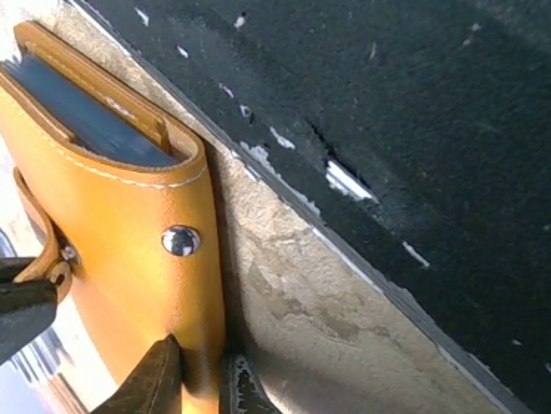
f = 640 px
Of the point at [312, 77] and the point at [231, 334], the more distant from the viewpoint is the point at [231, 334].
Relative to the camera, the point at [361, 237] sits at a depth of 8.1 cm.
Relative to the camera, the point at [81, 9] sits at a depth of 12.1 cm.
From the viewpoint of this photo, the point at [290, 206] is 9.8 cm away.
Straight-line distance, the point at [285, 362] to the point at [361, 237]: 5.5 cm.
The distance from the camera to the point at [285, 362] is 12.7 cm.
